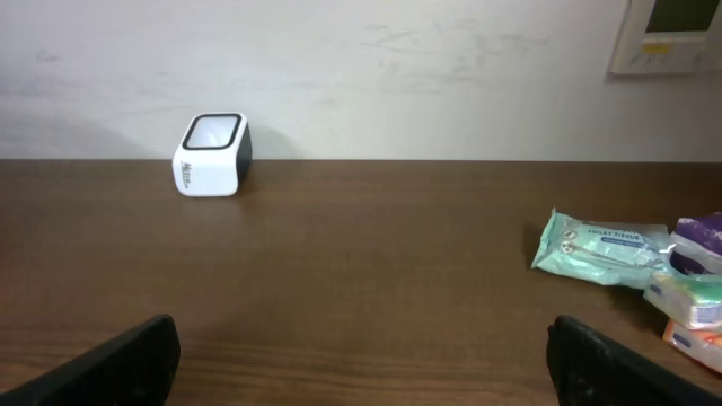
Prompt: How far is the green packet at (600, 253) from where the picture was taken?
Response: 0.340 m.

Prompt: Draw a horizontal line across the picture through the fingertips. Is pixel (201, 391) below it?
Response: Yes.

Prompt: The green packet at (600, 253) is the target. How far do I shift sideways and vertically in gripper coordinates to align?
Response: 0.226 m right, 0.114 m down.

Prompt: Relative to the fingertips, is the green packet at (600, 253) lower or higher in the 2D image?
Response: Higher.

